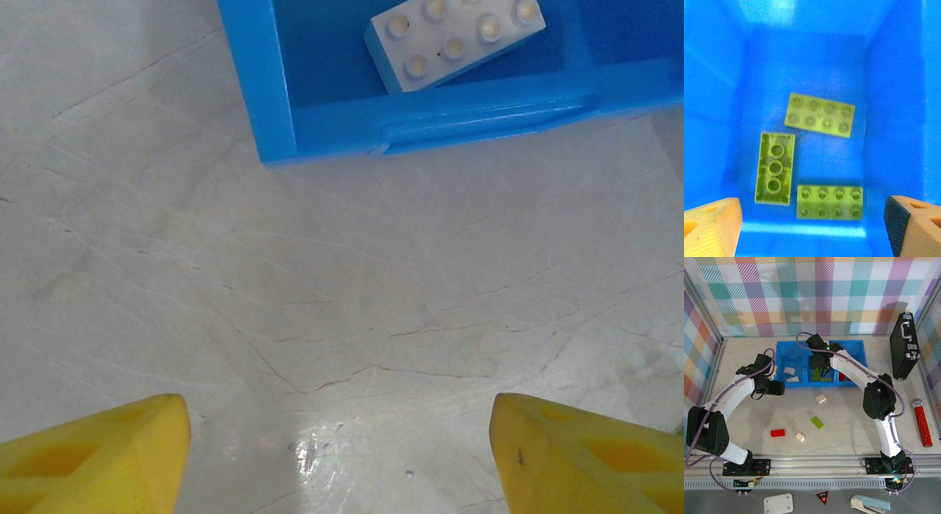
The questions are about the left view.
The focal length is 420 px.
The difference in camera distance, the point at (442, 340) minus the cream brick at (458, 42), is 41 millimetres.
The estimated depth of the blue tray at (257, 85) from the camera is 103 millimetres.
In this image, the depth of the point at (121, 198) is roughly 179 millimetres.
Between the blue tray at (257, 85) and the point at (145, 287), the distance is 118 millimetres.
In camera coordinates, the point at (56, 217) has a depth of 177 millimetres.
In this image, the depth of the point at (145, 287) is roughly 184 millimetres.
